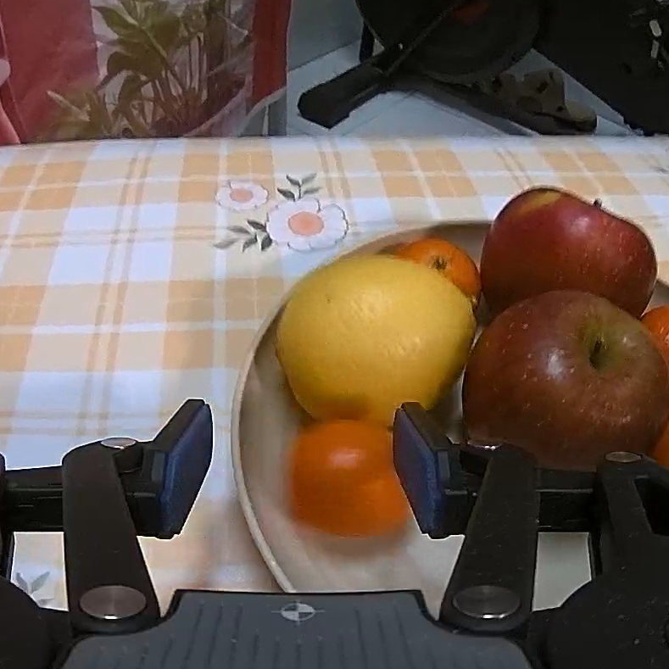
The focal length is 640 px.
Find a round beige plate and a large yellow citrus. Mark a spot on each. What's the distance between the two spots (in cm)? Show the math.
Round beige plate: at (304, 558), depth ≈ 16.7 cm
Large yellow citrus: at (376, 332), depth ≈ 18.3 cm
Difference across the image ≈ 6.7 cm
Depth difference = 18.3 - 16.7 = 1.6 cm
Distance = √(difference across the image² + depth difference²) = √(6.7² + 1.6²) = 6.9 cm
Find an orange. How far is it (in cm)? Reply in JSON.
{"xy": [342, 482], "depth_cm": 16.3}
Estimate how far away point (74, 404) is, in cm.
22.2
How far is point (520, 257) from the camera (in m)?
0.217
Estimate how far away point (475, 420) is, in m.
0.177
